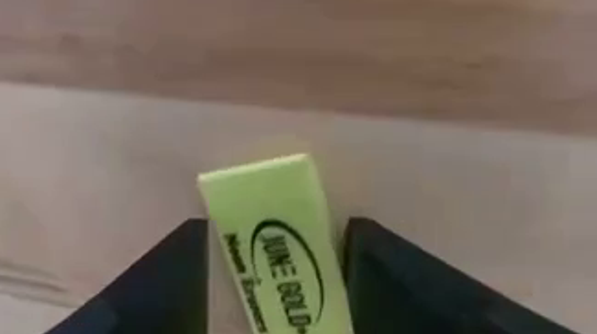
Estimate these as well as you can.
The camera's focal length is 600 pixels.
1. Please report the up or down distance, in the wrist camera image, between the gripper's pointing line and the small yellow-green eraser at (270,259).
Down 0.4 centimetres.
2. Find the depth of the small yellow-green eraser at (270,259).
11.1 centimetres.
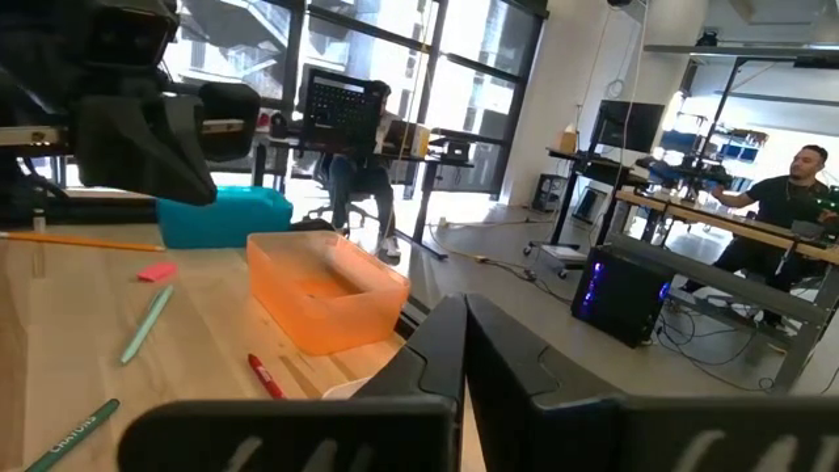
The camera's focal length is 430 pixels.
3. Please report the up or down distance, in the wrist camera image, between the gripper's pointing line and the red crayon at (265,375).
Down 19.2 centimetres.
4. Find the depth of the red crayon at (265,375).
37.5 centimetres.
